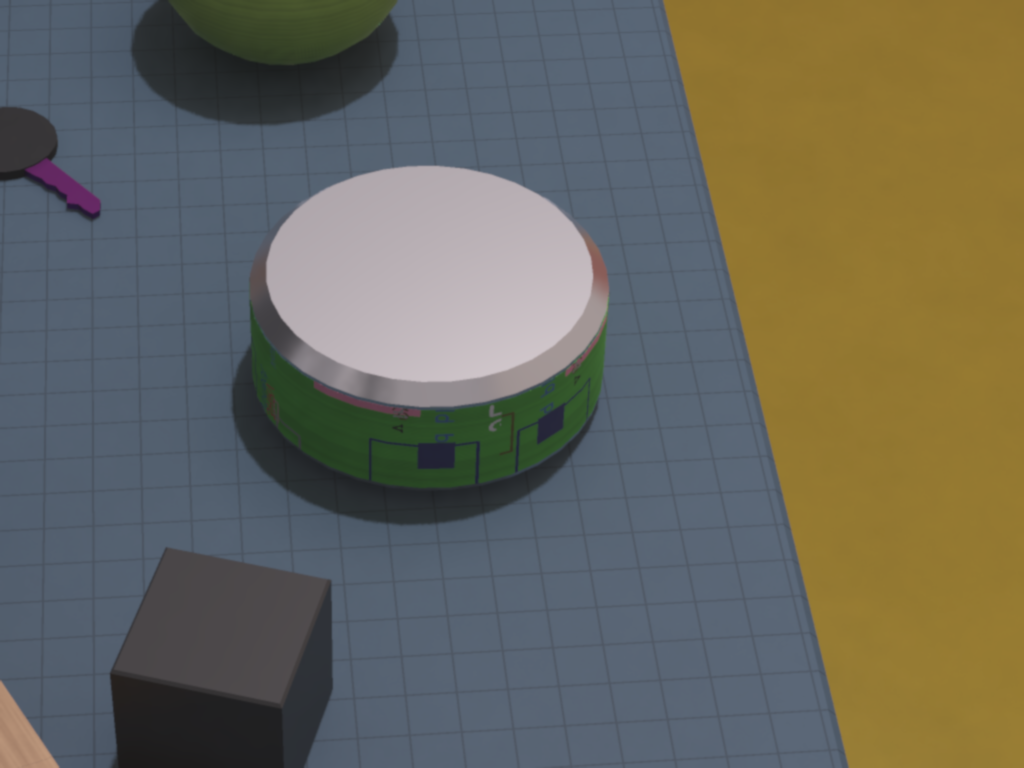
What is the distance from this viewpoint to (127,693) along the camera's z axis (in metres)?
0.59

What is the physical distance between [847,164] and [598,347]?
53.86 inches

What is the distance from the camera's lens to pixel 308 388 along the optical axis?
0.67 m

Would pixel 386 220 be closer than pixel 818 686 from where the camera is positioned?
No

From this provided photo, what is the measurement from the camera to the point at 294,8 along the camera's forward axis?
29.94 inches

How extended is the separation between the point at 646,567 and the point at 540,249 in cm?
8.2

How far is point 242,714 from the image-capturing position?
0.59 meters

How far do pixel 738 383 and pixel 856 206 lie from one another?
51.20 inches

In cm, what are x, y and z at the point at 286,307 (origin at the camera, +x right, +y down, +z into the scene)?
(-5.2, -1.8, 67.5)

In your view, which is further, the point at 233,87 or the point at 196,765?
the point at 233,87

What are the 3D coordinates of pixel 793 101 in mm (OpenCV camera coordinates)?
(201, -201, 2077)

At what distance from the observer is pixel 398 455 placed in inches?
26.36

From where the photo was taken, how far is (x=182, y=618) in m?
0.60

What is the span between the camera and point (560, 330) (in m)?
0.67

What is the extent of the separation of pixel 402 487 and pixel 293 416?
3.0 centimetres

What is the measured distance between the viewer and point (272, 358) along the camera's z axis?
675mm

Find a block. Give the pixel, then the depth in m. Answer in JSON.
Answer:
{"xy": [223, 666], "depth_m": 0.593}

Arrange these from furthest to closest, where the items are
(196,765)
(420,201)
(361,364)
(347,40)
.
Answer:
(347,40), (420,201), (361,364), (196,765)
